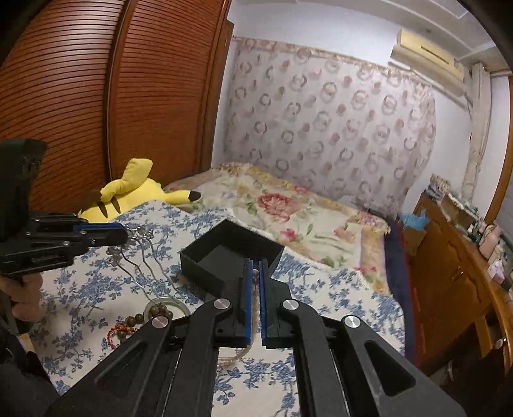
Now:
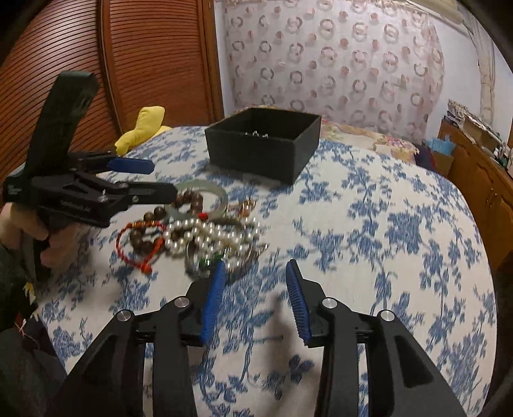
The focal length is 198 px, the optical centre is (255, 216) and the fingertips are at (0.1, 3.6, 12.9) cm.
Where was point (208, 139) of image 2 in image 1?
[181, 259]
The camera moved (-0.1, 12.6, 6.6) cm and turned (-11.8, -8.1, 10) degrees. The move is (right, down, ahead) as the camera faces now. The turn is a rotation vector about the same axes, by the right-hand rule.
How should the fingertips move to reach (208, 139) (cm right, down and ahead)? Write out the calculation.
Match in image 1: (181, 259)
Lens distortion: too large to triangulate
Estimated depth ≈ 25.0 cm
Right of the camera ≈ -6.4 cm
Down from the camera ≈ -10.4 cm
Offset = (right, down, depth) − fingertips = (-6.4, -10.4, 25.0) − (0.1, 3.6, 12.9) = (-6.5, -14.0, 12.1) cm
Is that point where the fingertips would close? no
